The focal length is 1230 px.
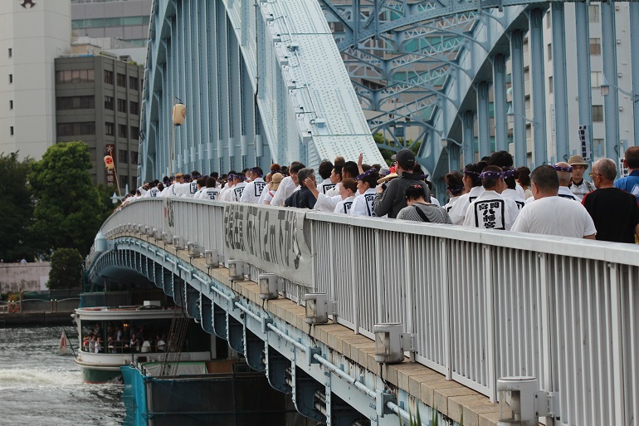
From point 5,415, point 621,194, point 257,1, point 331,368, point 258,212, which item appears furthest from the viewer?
point 5,415

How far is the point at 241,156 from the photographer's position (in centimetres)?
3709

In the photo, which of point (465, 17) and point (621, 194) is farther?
point (465, 17)

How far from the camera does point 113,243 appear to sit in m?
43.5

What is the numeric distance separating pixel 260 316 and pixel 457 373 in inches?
285

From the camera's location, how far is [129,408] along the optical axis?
103 ft

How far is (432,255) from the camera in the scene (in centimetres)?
791

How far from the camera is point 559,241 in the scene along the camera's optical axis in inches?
221

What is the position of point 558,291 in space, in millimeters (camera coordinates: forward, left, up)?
(5766, -1116, -365)

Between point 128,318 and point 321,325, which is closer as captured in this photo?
point 321,325

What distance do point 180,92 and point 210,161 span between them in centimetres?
1012

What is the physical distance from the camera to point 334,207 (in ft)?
45.7

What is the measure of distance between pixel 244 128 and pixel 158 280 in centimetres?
882

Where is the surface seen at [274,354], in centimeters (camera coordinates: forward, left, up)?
(1503, 55, -172)

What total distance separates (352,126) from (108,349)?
2563 centimetres

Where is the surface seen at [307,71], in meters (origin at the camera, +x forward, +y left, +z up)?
(26.91, 0.26, 3.08)

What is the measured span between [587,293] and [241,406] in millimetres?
22013

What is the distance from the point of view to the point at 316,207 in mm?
13688

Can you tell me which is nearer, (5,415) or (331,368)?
(331,368)

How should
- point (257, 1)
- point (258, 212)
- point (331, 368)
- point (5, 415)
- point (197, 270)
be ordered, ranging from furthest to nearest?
point (5, 415)
point (257, 1)
point (197, 270)
point (258, 212)
point (331, 368)

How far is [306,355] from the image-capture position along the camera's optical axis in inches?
445

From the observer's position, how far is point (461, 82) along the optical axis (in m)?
40.4

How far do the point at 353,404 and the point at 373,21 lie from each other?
2565 cm
